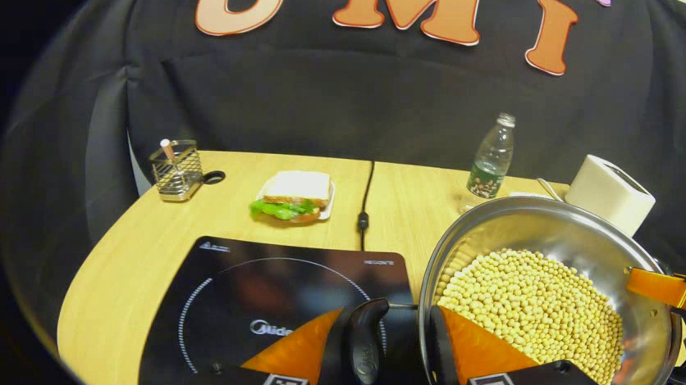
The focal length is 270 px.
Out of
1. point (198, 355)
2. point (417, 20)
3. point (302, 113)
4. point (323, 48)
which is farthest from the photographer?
point (302, 113)

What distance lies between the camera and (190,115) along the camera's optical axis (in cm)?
68.9

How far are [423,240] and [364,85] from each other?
1.412ft

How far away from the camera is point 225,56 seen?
0.57 meters

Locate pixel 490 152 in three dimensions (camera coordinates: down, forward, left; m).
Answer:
(-0.080, 0.394, -0.250)

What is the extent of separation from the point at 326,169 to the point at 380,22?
0.42m

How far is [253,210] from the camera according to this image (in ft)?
1.40

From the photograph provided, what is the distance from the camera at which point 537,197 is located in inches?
8.99

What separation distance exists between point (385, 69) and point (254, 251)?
20.33 inches

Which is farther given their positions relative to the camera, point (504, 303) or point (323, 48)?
point (323, 48)

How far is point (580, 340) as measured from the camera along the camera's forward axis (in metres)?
0.13

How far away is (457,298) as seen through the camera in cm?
19.1

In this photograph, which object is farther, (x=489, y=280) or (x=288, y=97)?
(x=288, y=97)

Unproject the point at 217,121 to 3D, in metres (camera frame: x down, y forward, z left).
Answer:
(-0.238, 0.700, 0.383)

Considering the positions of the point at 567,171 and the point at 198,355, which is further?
the point at 567,171

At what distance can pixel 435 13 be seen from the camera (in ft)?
1.42

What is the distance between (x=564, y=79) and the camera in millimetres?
444

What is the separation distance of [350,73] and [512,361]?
651 millimetres

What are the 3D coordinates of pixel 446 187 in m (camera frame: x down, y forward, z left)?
(-0.012, 0.567, -0.237)

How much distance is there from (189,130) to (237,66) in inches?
11.36

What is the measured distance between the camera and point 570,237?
0.21m

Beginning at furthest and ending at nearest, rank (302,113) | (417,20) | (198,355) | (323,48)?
(302,113) > (323,48) > (417,20) > (198,355)

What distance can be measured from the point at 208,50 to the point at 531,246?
85.1 cm
